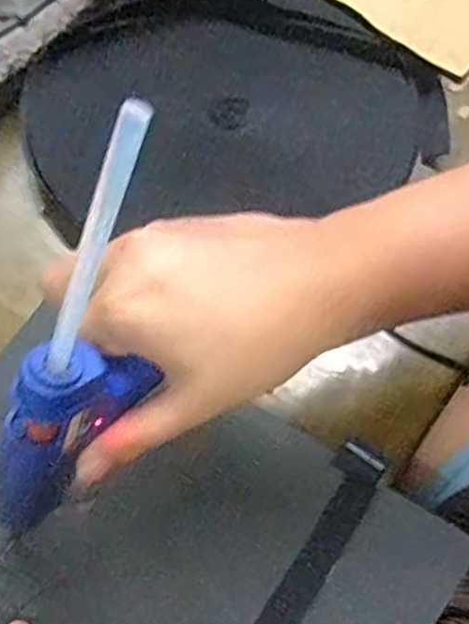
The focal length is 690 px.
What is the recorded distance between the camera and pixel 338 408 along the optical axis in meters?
0.35

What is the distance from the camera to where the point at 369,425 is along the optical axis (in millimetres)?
355

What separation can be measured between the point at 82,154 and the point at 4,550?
8.66 inches

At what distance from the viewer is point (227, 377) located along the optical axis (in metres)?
0.25

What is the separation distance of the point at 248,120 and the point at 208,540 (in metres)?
0.24

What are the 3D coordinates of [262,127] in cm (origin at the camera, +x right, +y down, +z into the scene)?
(1.4, -10.1, 42.0)

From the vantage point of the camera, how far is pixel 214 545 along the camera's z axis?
1.046 feet

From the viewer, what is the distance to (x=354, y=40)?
1.500ft

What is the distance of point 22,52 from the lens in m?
0.41

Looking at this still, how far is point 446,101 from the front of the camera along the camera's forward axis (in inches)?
18.00

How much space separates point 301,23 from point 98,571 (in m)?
0.34

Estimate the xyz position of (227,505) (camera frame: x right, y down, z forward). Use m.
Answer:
(-0.003, 0.095, 0.328)

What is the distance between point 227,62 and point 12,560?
30.5 cm

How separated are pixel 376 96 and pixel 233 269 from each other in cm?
23.3

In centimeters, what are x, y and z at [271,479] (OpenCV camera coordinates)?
(1.8, 8.3, 33.6)

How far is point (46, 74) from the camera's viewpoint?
41.3 cm

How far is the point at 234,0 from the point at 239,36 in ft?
0.09

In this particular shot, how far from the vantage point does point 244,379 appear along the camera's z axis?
0.25m
